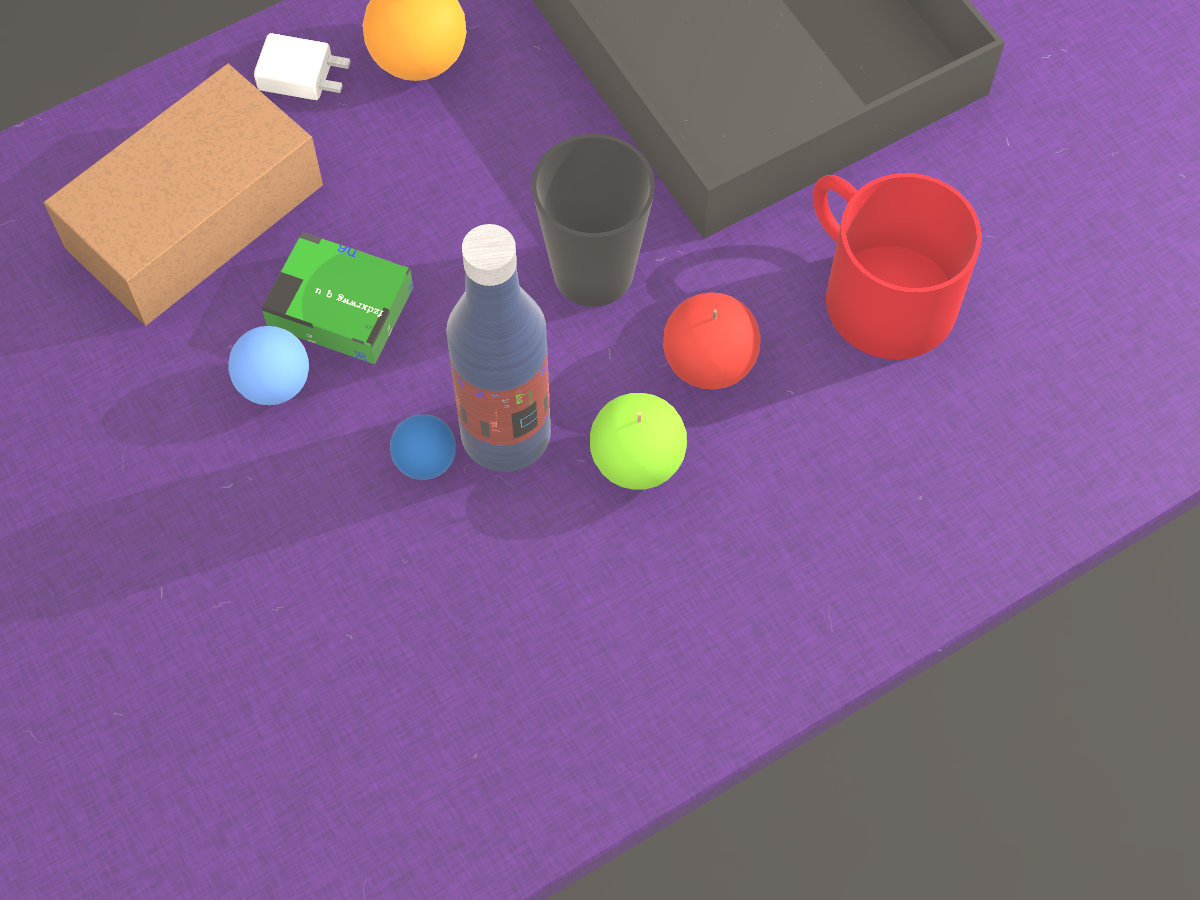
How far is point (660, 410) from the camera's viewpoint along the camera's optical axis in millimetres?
1220

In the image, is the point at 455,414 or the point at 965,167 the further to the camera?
the point at 965,167

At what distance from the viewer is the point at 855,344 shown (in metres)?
1.299

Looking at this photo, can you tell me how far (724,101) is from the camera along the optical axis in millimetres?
1388

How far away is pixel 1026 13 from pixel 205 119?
0.608 meters

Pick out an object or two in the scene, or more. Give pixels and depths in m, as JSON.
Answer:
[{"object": "mug", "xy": [902, 251], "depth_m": 1.331}, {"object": "bottle", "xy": [498, 357], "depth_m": 1.128}]

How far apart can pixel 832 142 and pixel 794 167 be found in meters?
0.031

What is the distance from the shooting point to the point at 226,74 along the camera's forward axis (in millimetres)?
1327

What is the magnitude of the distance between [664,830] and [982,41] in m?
0.950

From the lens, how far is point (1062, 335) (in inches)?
51.46

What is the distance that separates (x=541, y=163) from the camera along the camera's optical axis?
123.8 centimetres

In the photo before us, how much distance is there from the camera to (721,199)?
4.284 feet

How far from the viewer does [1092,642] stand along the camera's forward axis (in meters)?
2.076

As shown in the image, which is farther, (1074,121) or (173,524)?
(1074,121)

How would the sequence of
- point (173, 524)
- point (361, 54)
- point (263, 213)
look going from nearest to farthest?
point (173, 524), point (263, 213), point (361, 54)

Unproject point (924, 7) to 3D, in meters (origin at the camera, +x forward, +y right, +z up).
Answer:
(1.410, 0.239, 0.326)

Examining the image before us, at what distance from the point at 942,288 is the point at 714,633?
10.38 inches

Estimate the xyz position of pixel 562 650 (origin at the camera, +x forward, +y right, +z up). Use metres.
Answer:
(1.207, -0.024, -0.127)
